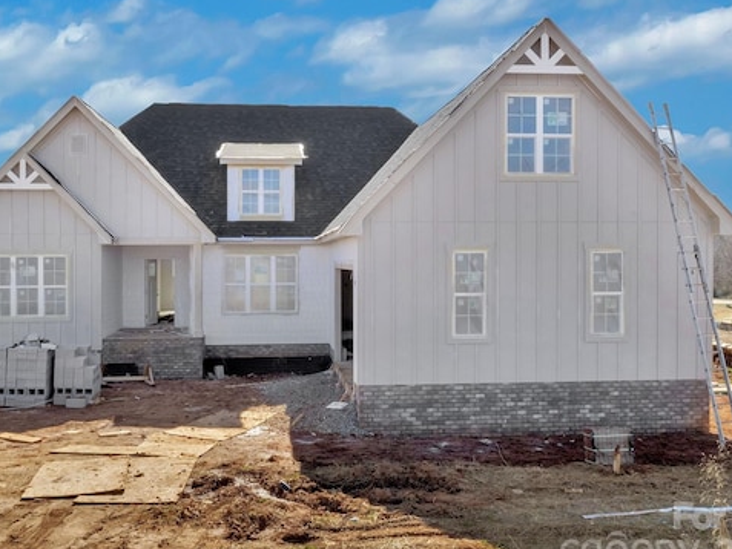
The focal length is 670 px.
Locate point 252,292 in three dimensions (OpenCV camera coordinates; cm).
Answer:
(-330, 51, 1927)

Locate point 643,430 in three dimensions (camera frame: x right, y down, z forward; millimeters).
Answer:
(5301, 2975, 13045)

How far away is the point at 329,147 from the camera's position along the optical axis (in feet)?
73.9

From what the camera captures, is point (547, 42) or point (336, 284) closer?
point (547, 42)

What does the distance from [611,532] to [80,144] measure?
16.2 metres

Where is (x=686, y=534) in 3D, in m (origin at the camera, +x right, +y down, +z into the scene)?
(3.63, 2.95, 7.78)

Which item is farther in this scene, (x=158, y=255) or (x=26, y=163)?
(x=158, y=255)

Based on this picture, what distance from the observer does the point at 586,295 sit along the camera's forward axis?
12761 millimetres

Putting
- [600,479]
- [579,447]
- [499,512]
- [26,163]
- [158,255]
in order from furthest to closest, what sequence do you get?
[158,255] > [26,163] > [579,447] > [600,479] > [499,512]

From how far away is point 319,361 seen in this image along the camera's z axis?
63.8 ft

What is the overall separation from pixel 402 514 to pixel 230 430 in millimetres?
5306

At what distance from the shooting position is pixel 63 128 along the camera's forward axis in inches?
707

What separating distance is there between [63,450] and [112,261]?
8674 mm

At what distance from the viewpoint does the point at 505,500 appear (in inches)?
351

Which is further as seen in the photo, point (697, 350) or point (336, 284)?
point (336, 284)

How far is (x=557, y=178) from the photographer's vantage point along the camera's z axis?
12694mm

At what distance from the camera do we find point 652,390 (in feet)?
42.7

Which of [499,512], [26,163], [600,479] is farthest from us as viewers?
[26,163]

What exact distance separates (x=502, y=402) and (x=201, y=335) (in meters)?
9.42

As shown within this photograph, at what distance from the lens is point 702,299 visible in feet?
43.0

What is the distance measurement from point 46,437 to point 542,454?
28.9ft

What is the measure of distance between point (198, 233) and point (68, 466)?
29.8 ft

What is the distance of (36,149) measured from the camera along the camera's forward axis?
1790cm
